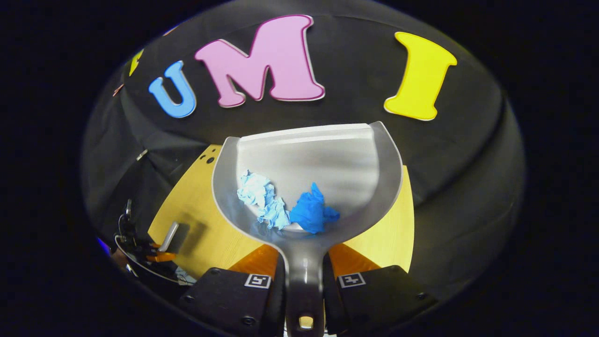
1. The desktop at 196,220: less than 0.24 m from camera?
No.
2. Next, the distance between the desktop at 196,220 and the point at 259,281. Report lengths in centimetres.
~59.2 cm
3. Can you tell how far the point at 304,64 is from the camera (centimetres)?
It's about 28.8 cm away.
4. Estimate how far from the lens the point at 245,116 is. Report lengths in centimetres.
It's 49.5 cm away.
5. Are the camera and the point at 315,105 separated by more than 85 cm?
No.
